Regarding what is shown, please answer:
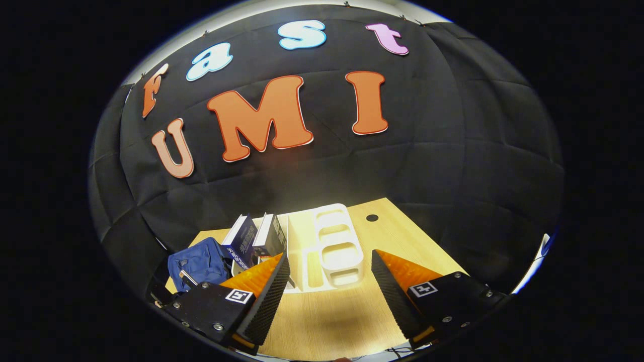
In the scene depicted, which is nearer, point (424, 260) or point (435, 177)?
point (424, 260)

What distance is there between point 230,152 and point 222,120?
15.0cm

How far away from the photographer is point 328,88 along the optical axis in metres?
0.502

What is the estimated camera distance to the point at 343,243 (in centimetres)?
37.7

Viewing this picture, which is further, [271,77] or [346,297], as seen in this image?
[271,77]

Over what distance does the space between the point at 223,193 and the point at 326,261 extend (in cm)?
59.2

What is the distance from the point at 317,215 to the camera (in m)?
0.496

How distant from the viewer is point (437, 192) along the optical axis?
2.464ft

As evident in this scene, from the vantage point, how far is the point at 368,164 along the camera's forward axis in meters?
0.717

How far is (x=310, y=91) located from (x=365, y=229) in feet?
2.102

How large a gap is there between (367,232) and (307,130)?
19.87 inches

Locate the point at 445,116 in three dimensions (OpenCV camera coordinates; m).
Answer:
(0.586, -0.376, 0.537)

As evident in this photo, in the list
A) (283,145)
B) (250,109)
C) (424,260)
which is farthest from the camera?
(283,145)

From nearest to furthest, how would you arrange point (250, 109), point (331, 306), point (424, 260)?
1. point (331, 306)
2. point (424, 260)
3. point (250, 109)

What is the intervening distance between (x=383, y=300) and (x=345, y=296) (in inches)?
4.22

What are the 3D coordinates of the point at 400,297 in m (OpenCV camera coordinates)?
(0.047, 0.077, 0.066)

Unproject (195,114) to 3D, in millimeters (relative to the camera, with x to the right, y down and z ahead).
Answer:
(-512, -325, 439)

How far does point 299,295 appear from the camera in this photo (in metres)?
0.372

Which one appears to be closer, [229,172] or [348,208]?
[229,172]

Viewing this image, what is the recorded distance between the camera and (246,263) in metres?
0.345

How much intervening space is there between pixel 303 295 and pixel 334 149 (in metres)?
0.611

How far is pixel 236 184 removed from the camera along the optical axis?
2.137 ft

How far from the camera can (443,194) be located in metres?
0.723
